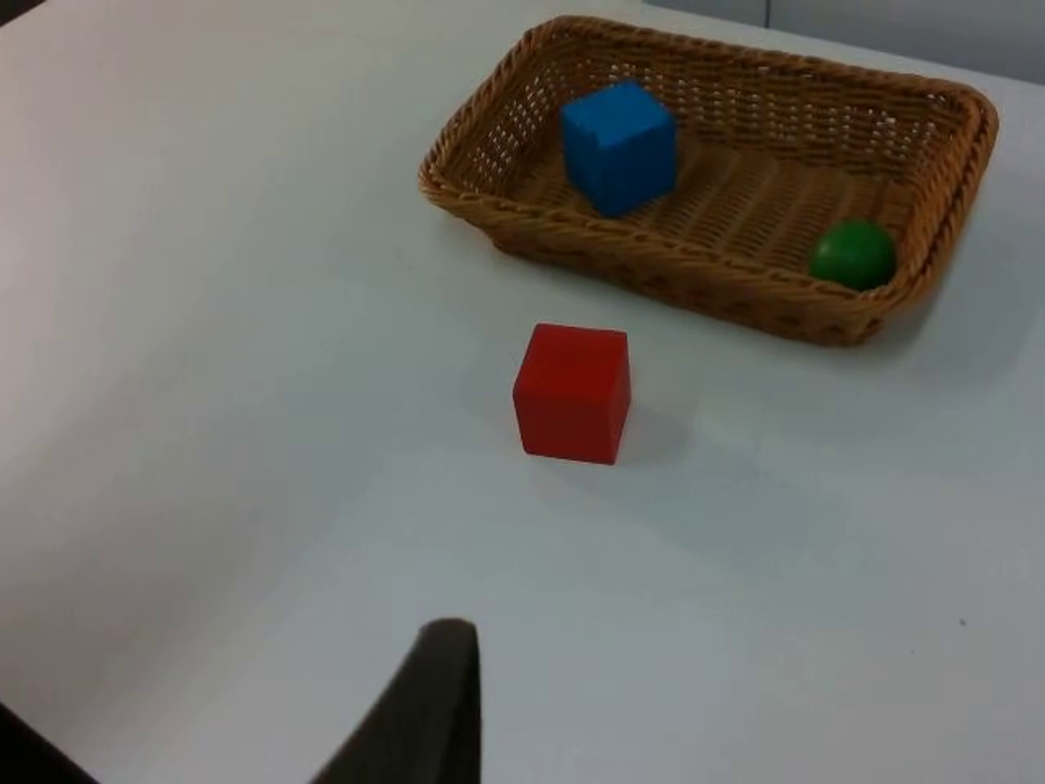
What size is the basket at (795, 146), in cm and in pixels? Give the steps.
Physical span: about 29.8 cm
Edge pixels: (447, 125), (961, 228)
Apparent span = sqrt((961 - 447)^2 + (228 - 125)^2) = 524 px
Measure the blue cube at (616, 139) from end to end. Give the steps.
Physical span: about 7.1 cm
Edge pixels: (596, 91), (644, 202)
Apparent span = sqrt((644 - 596)^2 + (202 - 91)^2) = 121 px
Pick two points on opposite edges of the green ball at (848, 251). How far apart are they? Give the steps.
Physical span: about 3.9 cm
Edge pixels: (818, 242), (895, 265)
Apparent span = sqrt((895 - 818)^2 + (265 - 242)^2) = 80 px
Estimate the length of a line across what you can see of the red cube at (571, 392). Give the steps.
Physical span: about 6.5 cm
Edge pixels: (563, 458), (579, 329)
Apparent span = sqrt((579 - 563)^2 + (458 - 329)^2) = 130 px
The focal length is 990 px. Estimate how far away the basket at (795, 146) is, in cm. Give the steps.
Depth = focal length * physical span / apparent span = 990 * 29.8 / 524 = 56.3 cm
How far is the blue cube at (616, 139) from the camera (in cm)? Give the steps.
Depth = focal length * physical span / apparent span = 990 * 7.1 / 121 = 58.1 cm
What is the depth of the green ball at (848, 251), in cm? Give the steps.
Depth = focal length * physical span / apparent span = 990 * 3.9 / 80 = 48.3 cm
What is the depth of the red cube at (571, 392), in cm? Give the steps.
Depth = focal length * physical span / apparent span = 990 * 6.5 / 130 = 49.5 cm
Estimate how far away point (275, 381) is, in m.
0.570
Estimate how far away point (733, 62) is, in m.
0.614
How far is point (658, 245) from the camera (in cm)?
51.1
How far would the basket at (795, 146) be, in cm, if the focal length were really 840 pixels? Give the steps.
Depth = focal length * physical span / apparent span = 840 * 29.8 / 524 = 47.8 cm
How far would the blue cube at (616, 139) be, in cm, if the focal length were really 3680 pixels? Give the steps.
Depth = focal length * physical span / apparent span = 3680 * 7.1 / 121 = 215.9 cm
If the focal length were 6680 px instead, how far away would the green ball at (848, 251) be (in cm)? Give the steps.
Depth = focal length * physical span / apparent span = 6680 * 3.9 / 80 = 325.6 cm
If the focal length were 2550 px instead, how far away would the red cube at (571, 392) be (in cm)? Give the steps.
Depth = focal length * physical span / apparent span = 2550 * 6.5 / 130 = 127.5 cm
